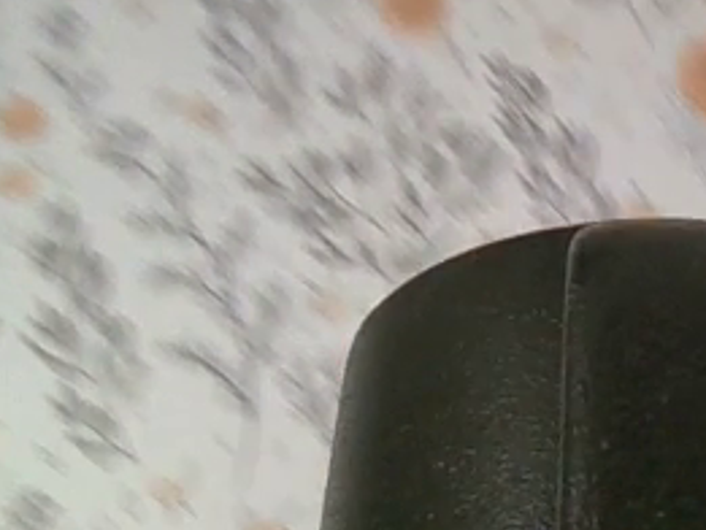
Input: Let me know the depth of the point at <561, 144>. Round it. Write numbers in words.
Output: forty-eight centimetres
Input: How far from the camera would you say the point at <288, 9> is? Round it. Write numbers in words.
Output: fifty-two centimetres
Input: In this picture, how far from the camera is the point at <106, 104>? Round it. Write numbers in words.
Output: fifty-one centimetres
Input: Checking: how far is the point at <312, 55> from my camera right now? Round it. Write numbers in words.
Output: fifty-one centimetres
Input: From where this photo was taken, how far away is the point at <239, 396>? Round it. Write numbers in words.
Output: forty-six centimetres
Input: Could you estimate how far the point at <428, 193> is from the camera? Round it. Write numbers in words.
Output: forty-eight centimetres
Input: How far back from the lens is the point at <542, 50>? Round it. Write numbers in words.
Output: fifty centimetres
